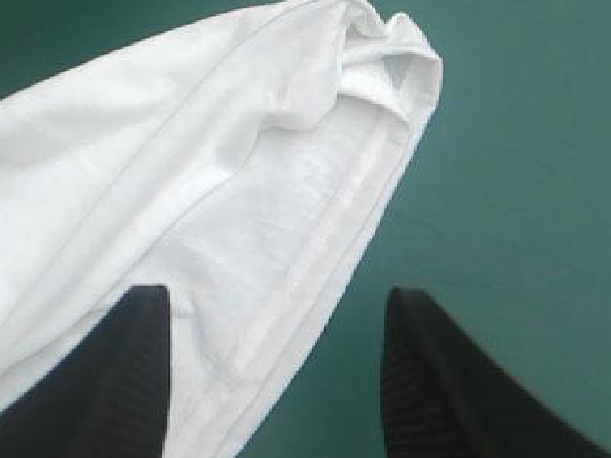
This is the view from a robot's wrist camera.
end effector lateral offset to the T-shirt at pixel <82, 192> - left by 85 mm
range to the T-shirt at pixel <82, 192> - 352 mm
